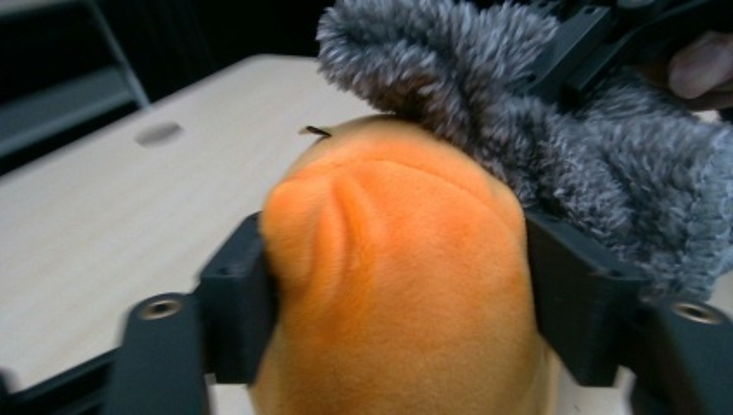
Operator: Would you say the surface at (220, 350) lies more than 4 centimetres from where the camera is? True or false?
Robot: true
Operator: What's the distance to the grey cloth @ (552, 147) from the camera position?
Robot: 9.7 centimetres or so.
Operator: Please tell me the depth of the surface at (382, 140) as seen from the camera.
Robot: Roughly 8.5 centimetres from the viewpoint.
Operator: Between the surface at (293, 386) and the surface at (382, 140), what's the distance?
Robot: About 5.6 centimetres, straight-line.
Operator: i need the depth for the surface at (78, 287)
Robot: I'd estimate 25.1 centimetres.
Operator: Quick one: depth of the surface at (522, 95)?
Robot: Around 9.6 centimetres.
